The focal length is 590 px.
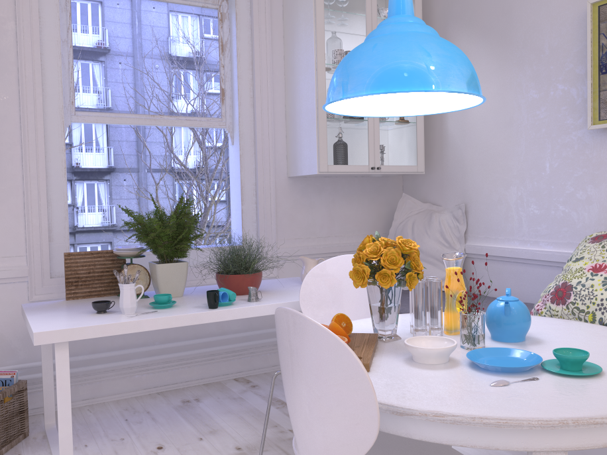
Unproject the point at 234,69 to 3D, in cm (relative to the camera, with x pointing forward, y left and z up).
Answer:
(371, 44, 100)

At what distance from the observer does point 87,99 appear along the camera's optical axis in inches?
132

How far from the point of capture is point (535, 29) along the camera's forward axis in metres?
3.20

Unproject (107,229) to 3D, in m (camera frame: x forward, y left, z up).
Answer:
(6.51, 2.17, -0.02)

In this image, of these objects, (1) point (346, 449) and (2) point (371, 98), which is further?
(2) point (371, 98)

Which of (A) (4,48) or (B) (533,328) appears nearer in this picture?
(B) (533,328)

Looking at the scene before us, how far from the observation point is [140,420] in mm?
2965

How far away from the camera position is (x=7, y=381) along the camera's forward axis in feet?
8.99

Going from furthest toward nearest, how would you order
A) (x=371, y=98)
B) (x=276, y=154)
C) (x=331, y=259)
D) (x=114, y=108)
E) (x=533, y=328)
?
(x=276, y=154) → (x=114, y=108) → (x=331, y=259) → (x=371, y=98) → (x=533, y=328)

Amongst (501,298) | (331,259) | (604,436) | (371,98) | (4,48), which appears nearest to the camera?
(604,436)

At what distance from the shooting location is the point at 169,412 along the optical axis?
306 cm

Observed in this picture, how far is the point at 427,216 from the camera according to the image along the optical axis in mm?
3916

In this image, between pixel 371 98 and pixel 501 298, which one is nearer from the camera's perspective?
pixel 501 298

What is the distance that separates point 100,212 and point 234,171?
324 cm

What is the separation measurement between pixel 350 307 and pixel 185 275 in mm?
869

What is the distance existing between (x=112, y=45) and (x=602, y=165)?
8.99 ft

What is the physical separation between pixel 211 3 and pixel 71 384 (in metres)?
2.40

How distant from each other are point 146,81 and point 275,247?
1.28 meters

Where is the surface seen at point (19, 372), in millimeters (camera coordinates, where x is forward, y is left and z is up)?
(3100, 1490, -762)

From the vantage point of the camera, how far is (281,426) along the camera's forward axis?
283 centimetres

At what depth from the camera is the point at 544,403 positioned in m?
1.30

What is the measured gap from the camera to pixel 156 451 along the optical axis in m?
2.59

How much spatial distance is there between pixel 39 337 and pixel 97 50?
6.08 ft
